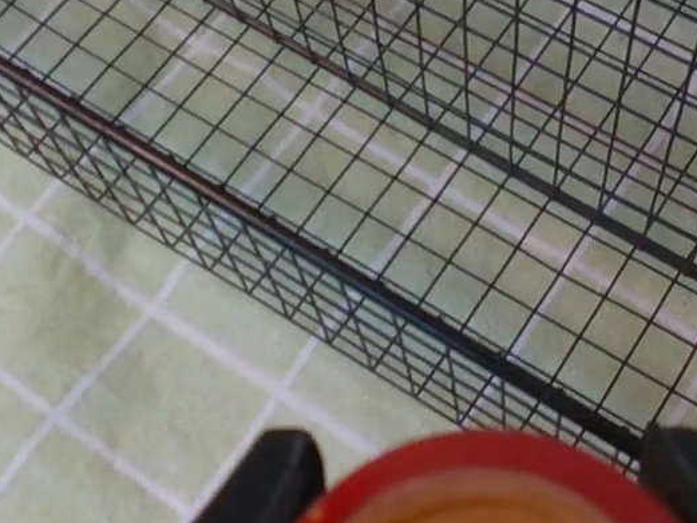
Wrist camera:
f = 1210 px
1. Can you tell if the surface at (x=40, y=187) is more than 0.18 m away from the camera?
Yes
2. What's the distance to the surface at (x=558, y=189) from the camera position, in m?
0.378 m
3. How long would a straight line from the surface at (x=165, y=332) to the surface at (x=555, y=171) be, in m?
0.128 m
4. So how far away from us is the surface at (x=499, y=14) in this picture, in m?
0.399 m
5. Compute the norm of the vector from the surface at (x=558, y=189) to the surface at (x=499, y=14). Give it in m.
0.065 m
